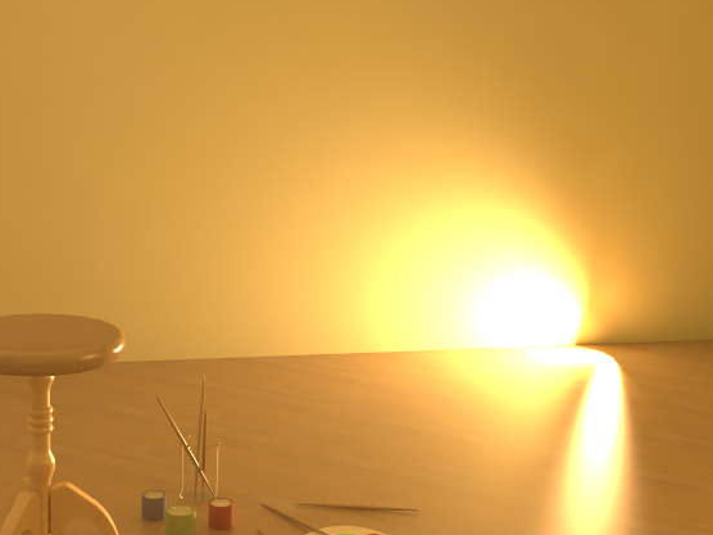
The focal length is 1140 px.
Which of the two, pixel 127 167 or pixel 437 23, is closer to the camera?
pixel 127 167

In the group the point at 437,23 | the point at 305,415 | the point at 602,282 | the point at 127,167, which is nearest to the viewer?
the point at 305,415

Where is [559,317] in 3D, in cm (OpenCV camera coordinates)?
(85, 21, 472)

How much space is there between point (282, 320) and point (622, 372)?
1329mm

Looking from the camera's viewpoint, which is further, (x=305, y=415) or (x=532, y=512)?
(x=305, y=415)

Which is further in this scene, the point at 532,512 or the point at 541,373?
the point at 541,373

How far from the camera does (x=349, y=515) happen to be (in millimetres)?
2878

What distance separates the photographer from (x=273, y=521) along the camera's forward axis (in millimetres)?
2815

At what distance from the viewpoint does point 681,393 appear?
4147 mm

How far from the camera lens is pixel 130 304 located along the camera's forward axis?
411 centimetres

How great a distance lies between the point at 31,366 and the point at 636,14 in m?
3.17

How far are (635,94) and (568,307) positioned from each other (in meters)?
0.91

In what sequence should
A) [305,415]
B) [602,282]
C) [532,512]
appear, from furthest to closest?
[602,282] > [305,415] > [532,512]

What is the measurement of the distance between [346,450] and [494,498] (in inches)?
20.0

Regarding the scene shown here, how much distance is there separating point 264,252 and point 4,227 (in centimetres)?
92

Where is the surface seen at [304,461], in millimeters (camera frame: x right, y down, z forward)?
(-149, 556, 3240)

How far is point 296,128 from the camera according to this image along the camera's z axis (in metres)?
4.19

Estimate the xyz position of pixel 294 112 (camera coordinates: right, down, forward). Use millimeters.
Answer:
(-226, -563, 4171)

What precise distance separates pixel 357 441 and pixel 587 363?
4.61 ft

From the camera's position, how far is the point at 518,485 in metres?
3.15

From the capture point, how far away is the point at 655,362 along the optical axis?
4561 mm

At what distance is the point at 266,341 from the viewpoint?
4305 mm

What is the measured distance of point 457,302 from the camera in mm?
4546
